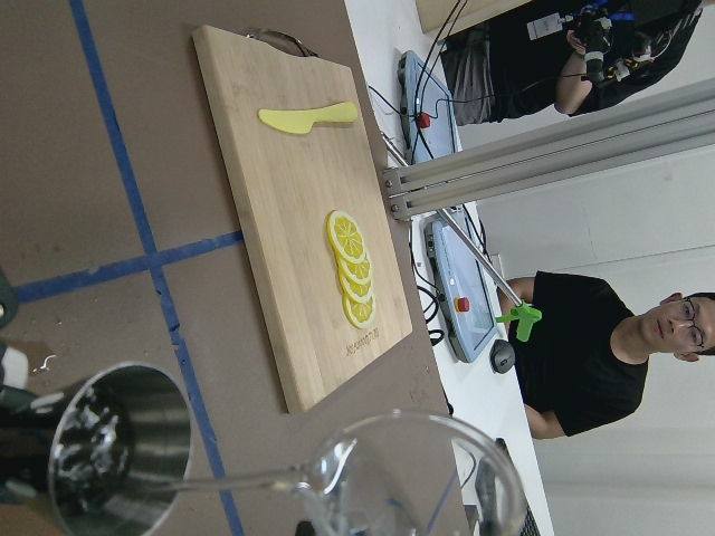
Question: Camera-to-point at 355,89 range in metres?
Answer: 0.61 m

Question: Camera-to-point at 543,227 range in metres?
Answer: 2.47 m

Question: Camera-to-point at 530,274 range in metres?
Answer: 2.54 m

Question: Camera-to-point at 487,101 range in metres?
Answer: 1.56 m

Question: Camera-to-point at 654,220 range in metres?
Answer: 2.24 m

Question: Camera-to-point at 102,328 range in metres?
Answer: 0.32 m

